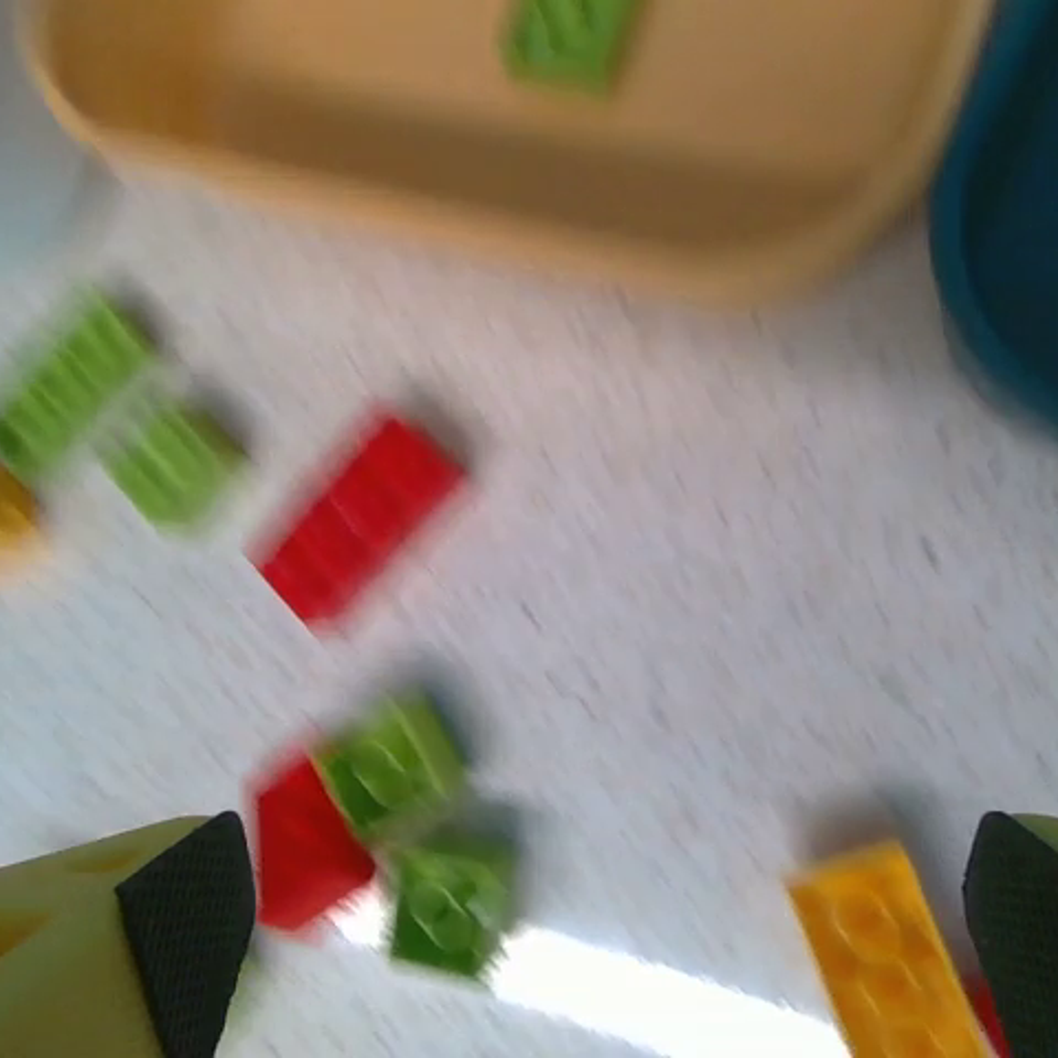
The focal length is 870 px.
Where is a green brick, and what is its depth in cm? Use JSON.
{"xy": [563, 42], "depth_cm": 24.7}
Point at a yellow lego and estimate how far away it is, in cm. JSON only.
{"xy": [871, 935], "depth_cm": 21.1}
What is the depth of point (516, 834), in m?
0.26
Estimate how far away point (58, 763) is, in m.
0.29
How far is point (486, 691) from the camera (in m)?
0.26
